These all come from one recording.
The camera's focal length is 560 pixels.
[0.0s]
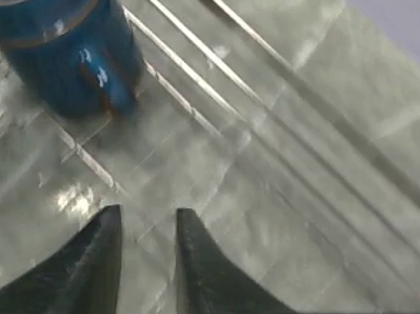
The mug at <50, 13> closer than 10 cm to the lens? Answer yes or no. No
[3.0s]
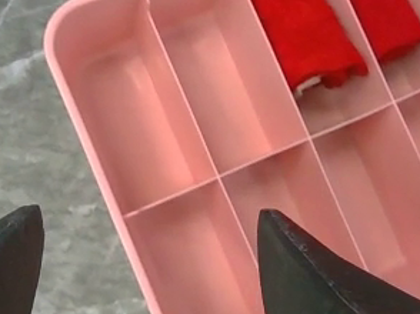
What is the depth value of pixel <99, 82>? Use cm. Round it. 37
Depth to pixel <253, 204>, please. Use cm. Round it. 38
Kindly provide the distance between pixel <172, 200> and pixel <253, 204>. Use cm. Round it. 6
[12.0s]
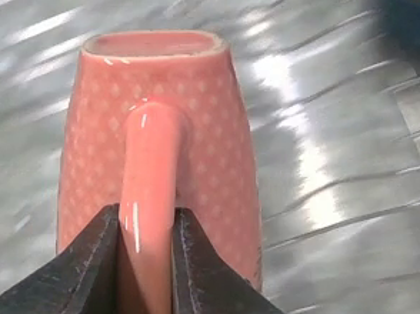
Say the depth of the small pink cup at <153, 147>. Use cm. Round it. 14
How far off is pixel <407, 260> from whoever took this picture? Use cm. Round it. 32
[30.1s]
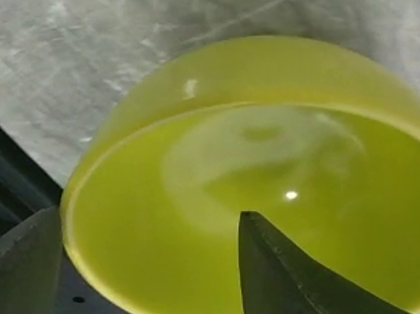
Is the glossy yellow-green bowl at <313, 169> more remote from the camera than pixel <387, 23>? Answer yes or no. Yes
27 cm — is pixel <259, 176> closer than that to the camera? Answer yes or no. Yes
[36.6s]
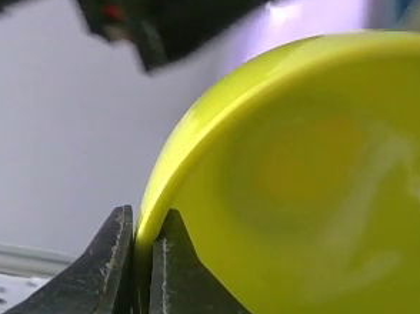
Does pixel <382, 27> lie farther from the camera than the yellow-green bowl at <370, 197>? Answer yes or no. Yes
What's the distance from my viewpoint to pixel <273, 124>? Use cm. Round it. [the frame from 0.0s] 35
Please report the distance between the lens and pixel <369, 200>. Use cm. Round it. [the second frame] 40
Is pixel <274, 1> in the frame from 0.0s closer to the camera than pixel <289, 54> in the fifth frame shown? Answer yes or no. No
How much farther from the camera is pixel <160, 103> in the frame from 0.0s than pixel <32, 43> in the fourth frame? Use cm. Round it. 17
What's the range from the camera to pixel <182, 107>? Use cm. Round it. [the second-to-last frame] 12
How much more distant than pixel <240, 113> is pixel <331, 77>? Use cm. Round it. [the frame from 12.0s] 18
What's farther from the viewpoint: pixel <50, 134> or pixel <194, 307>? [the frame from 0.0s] pixel <50, 134>
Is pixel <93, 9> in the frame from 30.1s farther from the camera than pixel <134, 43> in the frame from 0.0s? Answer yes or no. No
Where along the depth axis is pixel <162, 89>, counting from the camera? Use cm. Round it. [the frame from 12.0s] 15
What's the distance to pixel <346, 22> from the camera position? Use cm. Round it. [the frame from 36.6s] 36
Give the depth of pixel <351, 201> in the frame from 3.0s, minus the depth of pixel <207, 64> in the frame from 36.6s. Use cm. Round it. -28
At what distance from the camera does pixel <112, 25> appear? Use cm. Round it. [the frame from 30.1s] 17
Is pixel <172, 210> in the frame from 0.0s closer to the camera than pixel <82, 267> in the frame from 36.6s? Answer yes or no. No
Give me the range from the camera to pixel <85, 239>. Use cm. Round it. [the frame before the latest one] 16
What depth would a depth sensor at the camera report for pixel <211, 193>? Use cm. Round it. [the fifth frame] 17
